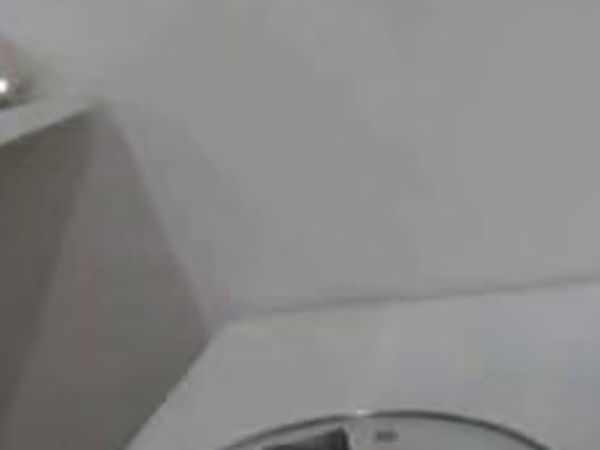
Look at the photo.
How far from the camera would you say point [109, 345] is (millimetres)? ~833 mm
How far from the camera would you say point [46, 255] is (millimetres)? ~820 mm
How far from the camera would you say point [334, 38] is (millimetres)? ~690 mm
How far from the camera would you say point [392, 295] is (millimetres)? ~740 mm
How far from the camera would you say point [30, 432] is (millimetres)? ~884 mm
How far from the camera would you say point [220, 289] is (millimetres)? ~785 mm
